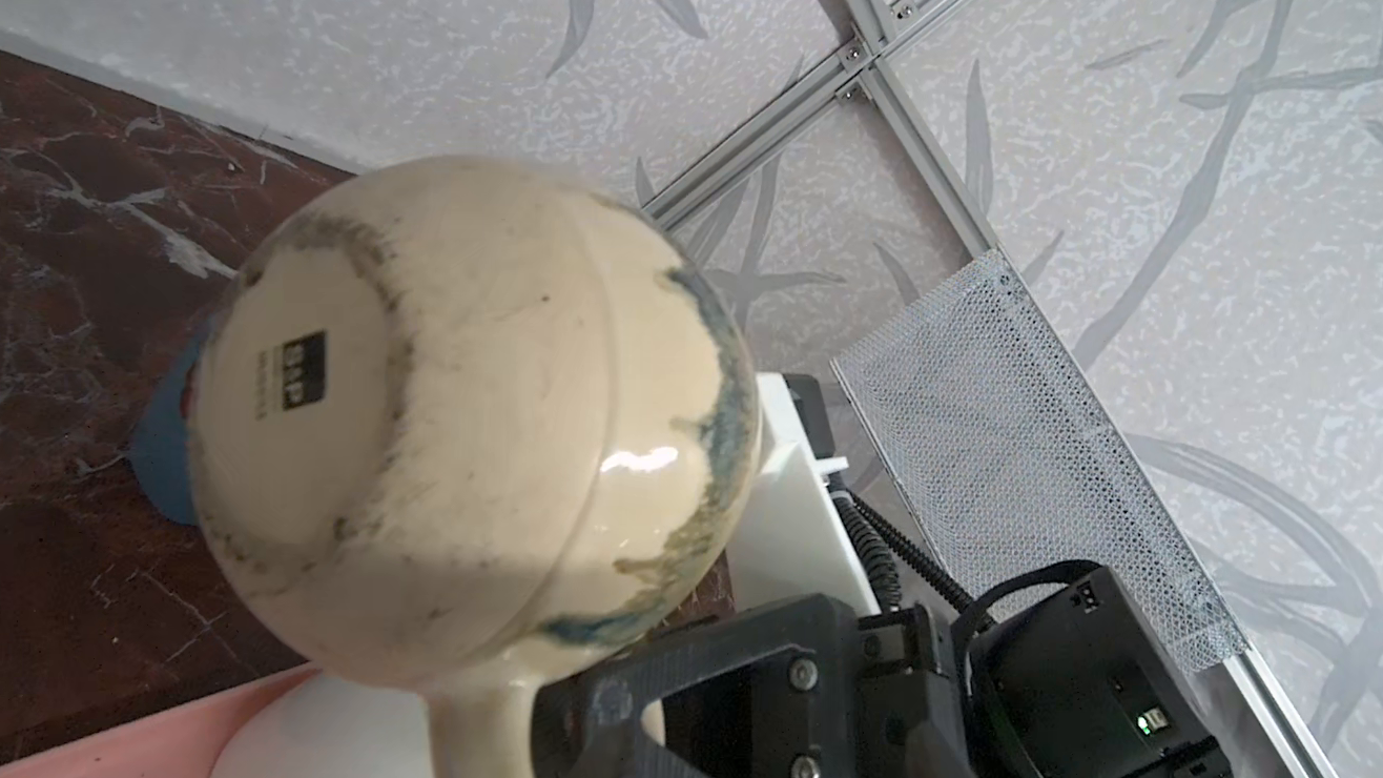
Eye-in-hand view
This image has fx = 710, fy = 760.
Please work out how wide the cream mug is. I need it in m.
Answer: 0.088 m.
How much distance separates the camera from the cream mug (m)?
Answer: 0.104 m.
